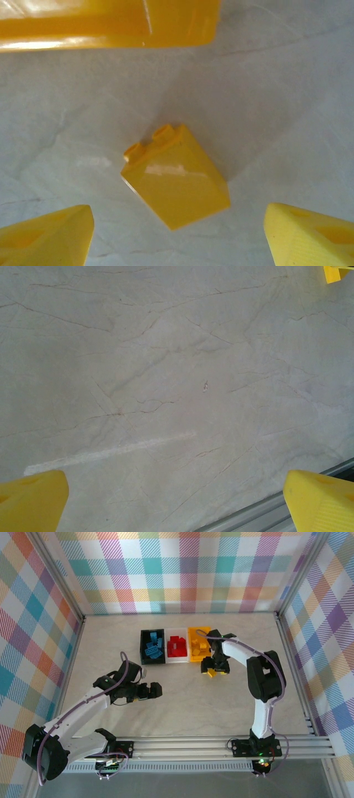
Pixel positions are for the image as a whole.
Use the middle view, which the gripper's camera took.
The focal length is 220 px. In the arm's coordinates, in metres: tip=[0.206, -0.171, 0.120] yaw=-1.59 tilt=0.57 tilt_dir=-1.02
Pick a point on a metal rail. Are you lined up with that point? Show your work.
Metal rail: pixel (276, 510)
Going straight down, the gripper lands at: (115, 424)
Error right in the image ~ 0.227 m
Error up in the image ~ -0.163 m
Image right, in the arm's axes = (cos(yaw), sin(yaw)) = (cos(-1.59), sin(-1.59)) = (-0.019, -1.000)
Image up, in the arm's axes = (-sin(yaw), cos(yaw)) = (1.000, -0.019)
Move = error right * image right + error up * image up = 0.227 * (-0.019, -1.000) + (-0.163) * (1.000, -0.019) = (-0.167, -0.224) m
Target = tip + move = (0.206, -0.171) + (-0.167, -0.224) = (0.039, -0.395) m
Distance to move = sqrt((-0.167)**2 + (-0.224)**2) = 0.279 m
Lined up (within 0.02 m)? 0.279 >= 0.02, so no
